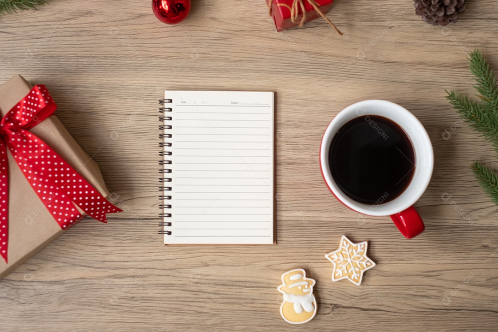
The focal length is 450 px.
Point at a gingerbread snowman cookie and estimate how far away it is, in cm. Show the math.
Location: (297, 297)
Edge pixels: (295, 269), (299, 323)
Size in pixels = √((299 - 295)² + (323 - 269)²) = 54 px
True size ≈ 5.1 cm
Depth = focal length × true size / size in pixels = 450 × 5.1 / 54 = 42.5 cm
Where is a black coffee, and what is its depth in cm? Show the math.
Location: (371, 159)
Edge pixels: (354, 118), (388, 201)
Size in pixels = √((388 - 354)² + (201 - 118)²) = 90 px
True size ≈ 7.8 cm
Depth = focal length × true size / size in pixels = 450 × 7.8 / 90 = 39.0 cm
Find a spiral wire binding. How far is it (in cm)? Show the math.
Location: (164, 163)
Edge pixels: (164, 234), (165, 99)
Size in pixels = √((165 - 164)² + (234 - 99)²) = 135 px
True size ≈ 12.7 cm
Depth = focal length × true size / size in pixels = 450 × 12.7 / 135 = 42.3 cm
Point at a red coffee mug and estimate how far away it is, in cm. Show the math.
Location: (418, 178)
Edge pixels: (359, 101), (416, 235)
Size in pixels = √((416 - 359)² + (235 - 101)²) = 146 px
True size ≈ 12.1 cm
Depth = focal length × true size / size in pixels = 450 × 12.1 / 146 = 37.3 cm
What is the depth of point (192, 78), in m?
0.420
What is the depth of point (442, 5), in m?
0.411
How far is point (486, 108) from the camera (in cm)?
41.6
